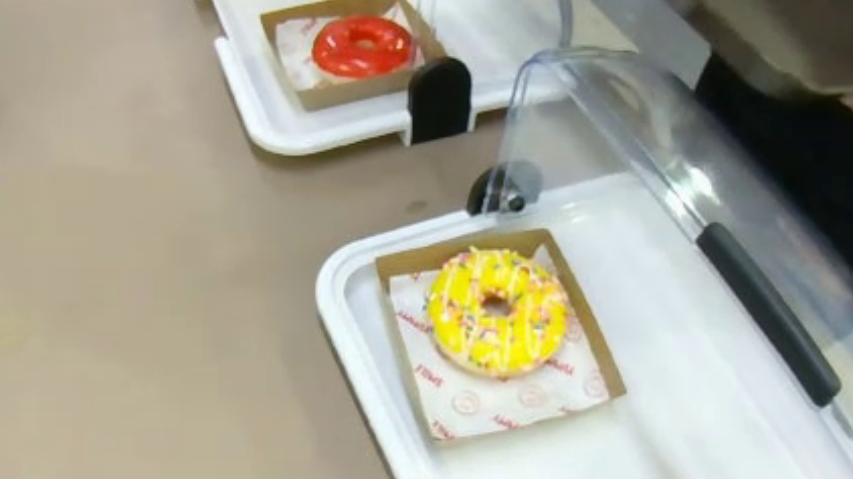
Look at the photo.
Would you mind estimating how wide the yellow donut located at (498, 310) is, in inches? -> 3.5 in.
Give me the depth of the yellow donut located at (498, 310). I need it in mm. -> 479 mm.
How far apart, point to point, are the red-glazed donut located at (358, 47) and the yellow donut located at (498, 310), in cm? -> 30.0 cm.
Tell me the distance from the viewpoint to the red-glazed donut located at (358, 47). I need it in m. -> 0.609 m.
